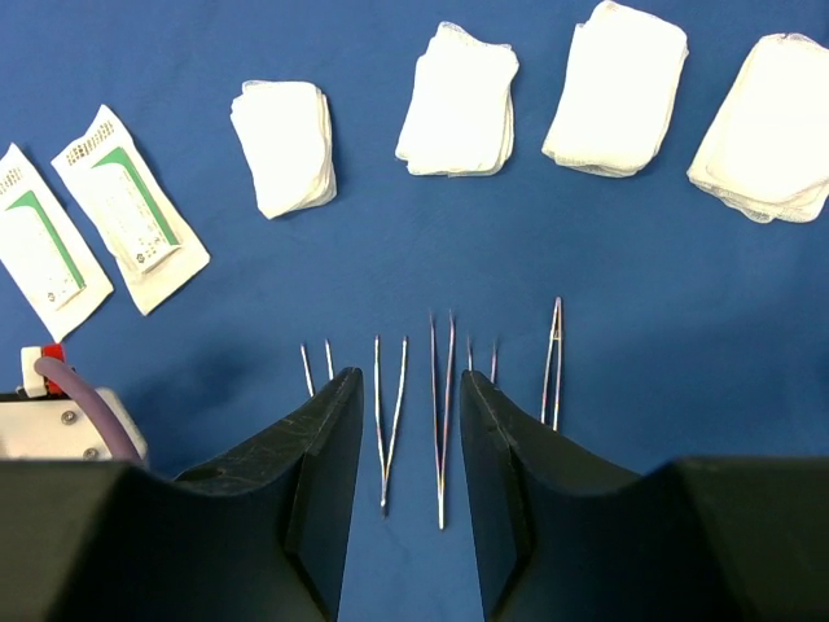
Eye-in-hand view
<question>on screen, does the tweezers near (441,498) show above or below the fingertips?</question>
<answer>below</answer>
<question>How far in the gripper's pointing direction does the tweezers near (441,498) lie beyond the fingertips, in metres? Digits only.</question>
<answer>0.017</answer>
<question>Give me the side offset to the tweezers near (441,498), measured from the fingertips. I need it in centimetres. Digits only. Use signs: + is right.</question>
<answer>1.9</answer>
